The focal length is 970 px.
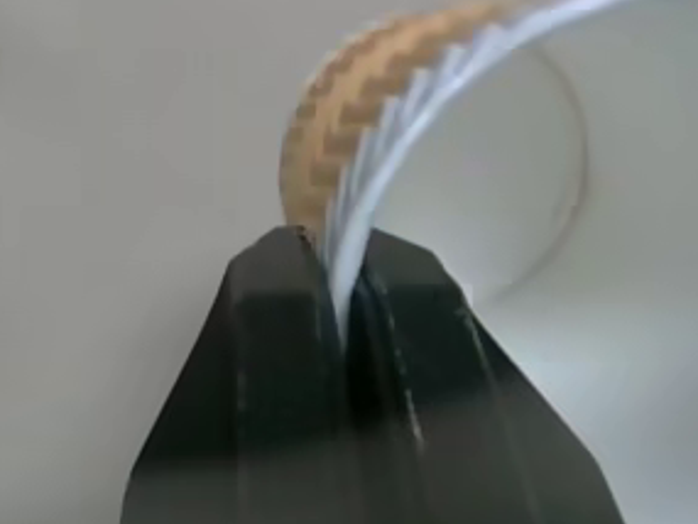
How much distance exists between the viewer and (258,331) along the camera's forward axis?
71mm

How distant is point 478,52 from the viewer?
0.077 meters

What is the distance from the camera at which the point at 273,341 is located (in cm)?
7.1

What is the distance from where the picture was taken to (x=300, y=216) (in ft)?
0.302

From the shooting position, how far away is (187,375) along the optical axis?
0.070 meters

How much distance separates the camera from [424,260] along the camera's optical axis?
0.080m

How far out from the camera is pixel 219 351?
7.1cm

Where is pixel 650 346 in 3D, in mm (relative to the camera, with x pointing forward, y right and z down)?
(124, 36, 10)

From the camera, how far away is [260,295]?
7.5 centimetres

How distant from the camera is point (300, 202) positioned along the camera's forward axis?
0.306 ft
